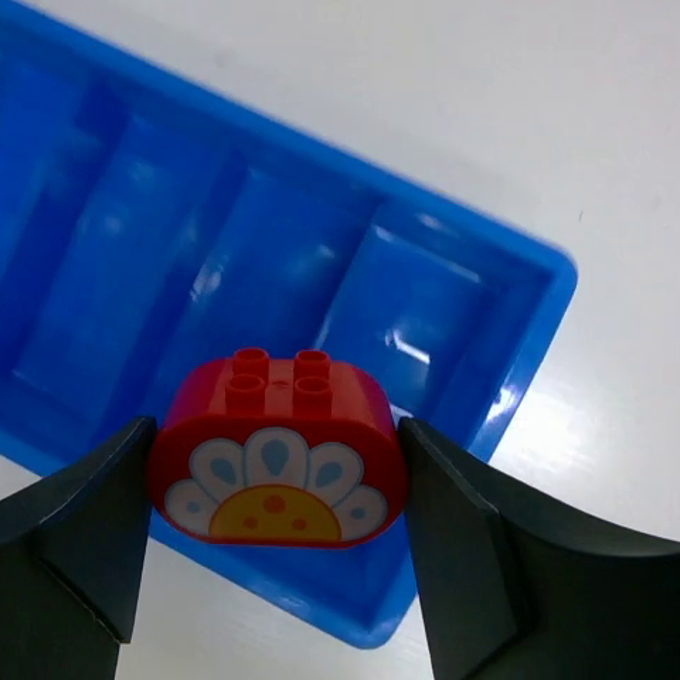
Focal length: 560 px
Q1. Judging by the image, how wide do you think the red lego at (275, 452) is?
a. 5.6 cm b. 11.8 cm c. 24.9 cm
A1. a

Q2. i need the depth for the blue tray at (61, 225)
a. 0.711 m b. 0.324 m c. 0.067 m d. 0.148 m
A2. b

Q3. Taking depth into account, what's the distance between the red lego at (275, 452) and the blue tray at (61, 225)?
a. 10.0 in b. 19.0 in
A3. a

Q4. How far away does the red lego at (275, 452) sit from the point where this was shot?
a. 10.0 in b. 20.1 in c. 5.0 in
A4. c

